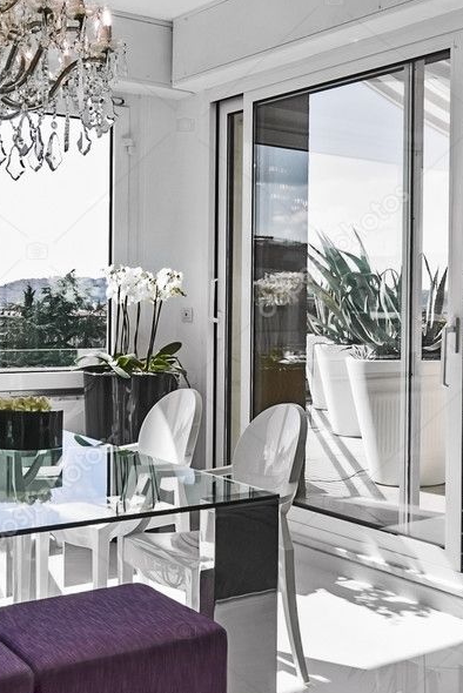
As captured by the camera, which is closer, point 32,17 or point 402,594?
point 32,17

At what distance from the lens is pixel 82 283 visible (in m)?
5.36

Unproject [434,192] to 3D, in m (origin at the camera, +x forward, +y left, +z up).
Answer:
(3.90, -0.87, 0.66)

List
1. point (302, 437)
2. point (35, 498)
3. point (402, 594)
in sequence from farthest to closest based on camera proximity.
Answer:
point (402, 594) → point (302, 437) → point (35, 498)

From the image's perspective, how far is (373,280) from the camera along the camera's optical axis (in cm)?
426

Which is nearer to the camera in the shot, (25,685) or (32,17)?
(25,685)

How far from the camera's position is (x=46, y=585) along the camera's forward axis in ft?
11.4

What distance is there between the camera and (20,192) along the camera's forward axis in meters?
5.13

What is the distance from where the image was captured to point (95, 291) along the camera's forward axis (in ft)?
17.7

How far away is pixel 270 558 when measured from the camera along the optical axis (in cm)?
260

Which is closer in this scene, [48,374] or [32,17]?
[32,17]

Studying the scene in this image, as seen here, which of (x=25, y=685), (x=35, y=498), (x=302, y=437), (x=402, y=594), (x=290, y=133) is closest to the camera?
(x=25, y=685)

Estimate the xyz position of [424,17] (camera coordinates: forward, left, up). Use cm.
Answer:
(379, -81, 138)

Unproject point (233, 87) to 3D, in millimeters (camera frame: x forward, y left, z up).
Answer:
(5075, -10, 1438)

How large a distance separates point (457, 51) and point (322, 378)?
170 cm

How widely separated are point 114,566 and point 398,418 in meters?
1.40

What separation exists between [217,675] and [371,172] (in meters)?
2.62

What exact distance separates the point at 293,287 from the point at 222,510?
2417 mm

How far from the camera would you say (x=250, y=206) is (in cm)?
502

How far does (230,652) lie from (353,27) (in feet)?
8.93

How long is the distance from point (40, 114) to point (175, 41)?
2474mm

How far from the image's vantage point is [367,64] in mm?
4197

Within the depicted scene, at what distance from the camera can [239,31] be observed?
183 inches
